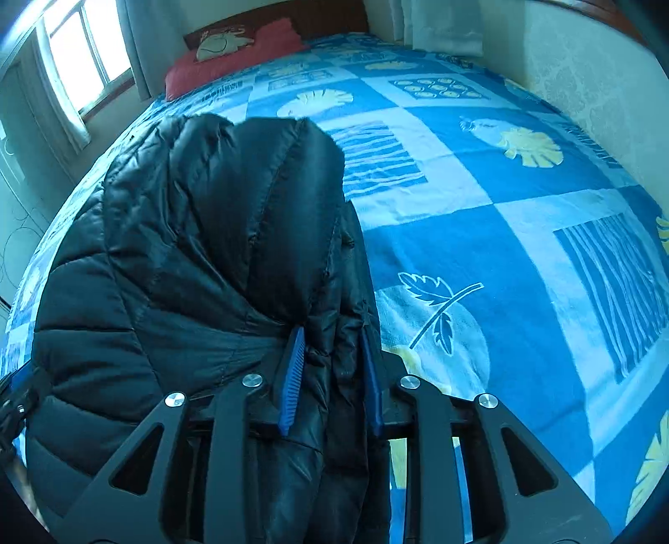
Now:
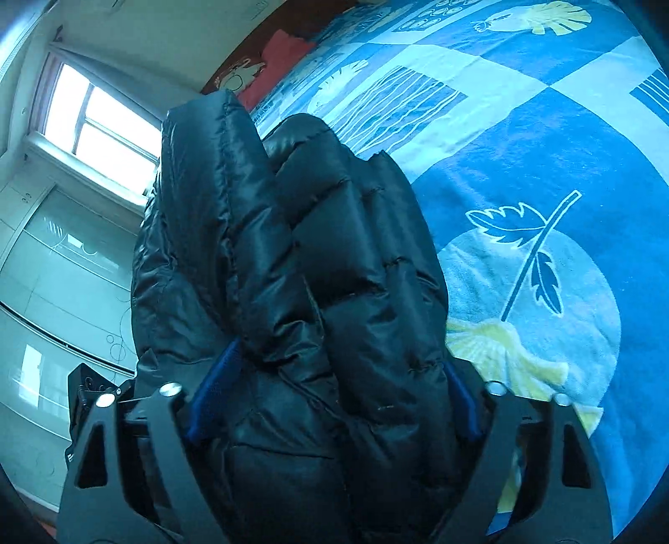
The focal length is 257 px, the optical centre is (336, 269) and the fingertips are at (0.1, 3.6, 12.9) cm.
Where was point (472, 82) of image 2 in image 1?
[437, 172]
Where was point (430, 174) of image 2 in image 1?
[378, 232]
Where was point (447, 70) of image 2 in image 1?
[422, 151]
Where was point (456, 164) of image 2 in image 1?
[401, 232]
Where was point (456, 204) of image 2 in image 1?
[393, 263]
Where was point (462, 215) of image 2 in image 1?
[395, 273]
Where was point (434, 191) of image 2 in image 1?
[378, 247]
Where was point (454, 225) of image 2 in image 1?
[387, 278]
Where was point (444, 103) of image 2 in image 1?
[408, 178]
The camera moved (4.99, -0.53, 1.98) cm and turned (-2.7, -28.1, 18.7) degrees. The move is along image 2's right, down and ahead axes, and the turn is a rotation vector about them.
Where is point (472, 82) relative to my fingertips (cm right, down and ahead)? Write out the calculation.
In image 1: (437, 172)
Lens distortion: too large to triangulate
Depth by eye ≈ 13.0 cm
Right of the camera ≈ 10.0 cm
Down from the camera ≈ -13.7 cm
From the fingertips = (right, down, depth) - fingertips = (10.0, -13.7, 13.0) - (0.1, 3.6, 12.9) = (9.9, -17.3, 0.1) cm
Between the fingers? no
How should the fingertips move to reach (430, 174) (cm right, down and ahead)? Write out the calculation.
In image 1: (378, 232)
Lens distortion: too large to triangulate
Depth by eye ≈ 13.4 cm
Right of the camera ≈ 5.5 cm
Down from the camera ≈ -5.5 cm
From the fingertips = (right, down, depth) - fingertips = (5.5, -5.5, 13.4) - (0.1, 3.6, 12.9) = (5.4, -9.1, 0.5) cm
Between the fingers? no
